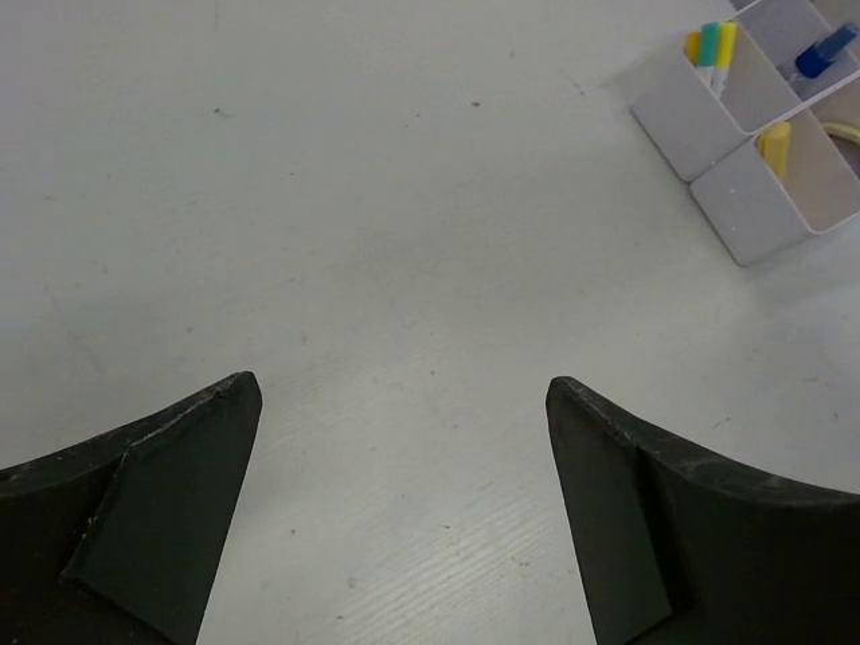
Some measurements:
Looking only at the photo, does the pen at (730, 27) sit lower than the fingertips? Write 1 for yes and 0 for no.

0

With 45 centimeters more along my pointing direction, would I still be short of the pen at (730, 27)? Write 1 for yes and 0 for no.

0

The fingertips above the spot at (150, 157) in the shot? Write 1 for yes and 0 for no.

0

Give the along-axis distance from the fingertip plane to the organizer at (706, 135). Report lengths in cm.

32.5 centimeters

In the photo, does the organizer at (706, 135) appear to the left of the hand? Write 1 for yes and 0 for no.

0

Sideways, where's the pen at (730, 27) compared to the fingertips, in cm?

right: 24.3 centimeters

